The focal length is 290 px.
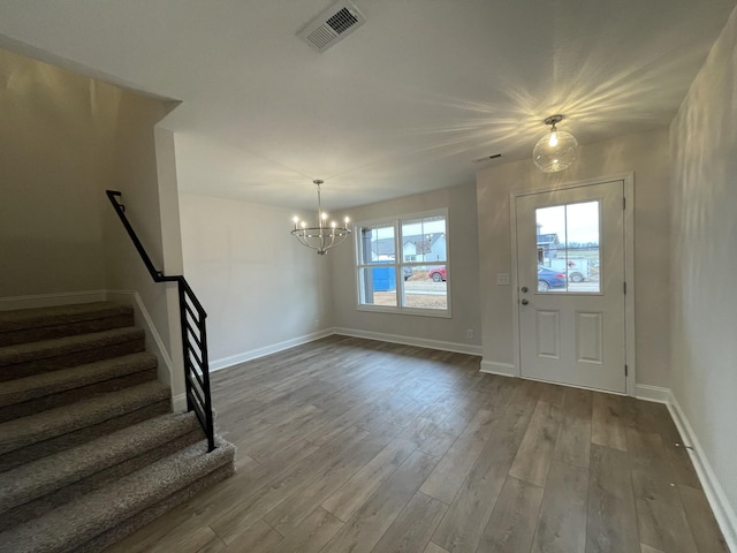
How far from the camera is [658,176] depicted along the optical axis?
2.56 meters

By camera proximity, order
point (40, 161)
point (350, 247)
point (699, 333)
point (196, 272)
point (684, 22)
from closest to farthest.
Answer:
point (684, 22), point (699, 333), point (40, 161), point (196, 272), point (350, 247)

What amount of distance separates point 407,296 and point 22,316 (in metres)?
4.29

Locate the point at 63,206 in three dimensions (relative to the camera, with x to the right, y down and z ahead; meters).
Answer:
(-2.97, -0.68, 2.83)

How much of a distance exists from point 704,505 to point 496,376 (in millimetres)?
1856

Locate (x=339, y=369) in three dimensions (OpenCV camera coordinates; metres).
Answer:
(-0.39, 1.23, 3.85)

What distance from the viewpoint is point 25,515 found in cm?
141

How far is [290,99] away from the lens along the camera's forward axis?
185 centimetres

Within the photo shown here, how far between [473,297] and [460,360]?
91 cm

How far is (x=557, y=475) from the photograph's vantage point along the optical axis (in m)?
1.83

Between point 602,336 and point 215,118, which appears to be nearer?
point 215,118

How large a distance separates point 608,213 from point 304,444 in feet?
11.2

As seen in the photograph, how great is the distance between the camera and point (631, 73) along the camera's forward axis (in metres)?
1.70

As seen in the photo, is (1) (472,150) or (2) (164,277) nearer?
(2) (164,277)

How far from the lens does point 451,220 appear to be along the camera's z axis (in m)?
4.32

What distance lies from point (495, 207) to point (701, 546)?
9.37 ft

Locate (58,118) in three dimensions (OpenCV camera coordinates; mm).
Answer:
(-2977, -1519, 2783)

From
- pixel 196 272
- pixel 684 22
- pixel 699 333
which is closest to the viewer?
pixel 684 22

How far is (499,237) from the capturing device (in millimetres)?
3346

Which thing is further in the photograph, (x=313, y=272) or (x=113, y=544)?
(x=313, y=272)

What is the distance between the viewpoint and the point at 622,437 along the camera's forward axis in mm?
2172

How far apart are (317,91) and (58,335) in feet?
8.72

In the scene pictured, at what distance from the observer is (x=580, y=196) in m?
2.87
